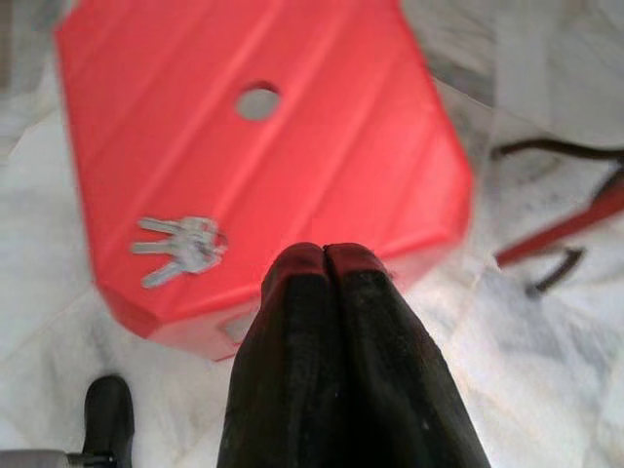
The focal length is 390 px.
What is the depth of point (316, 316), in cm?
6.2
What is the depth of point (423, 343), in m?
0.061
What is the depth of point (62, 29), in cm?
29.1
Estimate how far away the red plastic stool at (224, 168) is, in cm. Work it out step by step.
Physical size: about 26.8 cm
Edges: (80, 190), (454, 135)
Apparent size = sqrt((454 - 80)^2 + (190 - 135)^2) = 378 px
Depth = focal length * physical size / apparent size = 390 * 26.8 / 378 = 27.7 cm
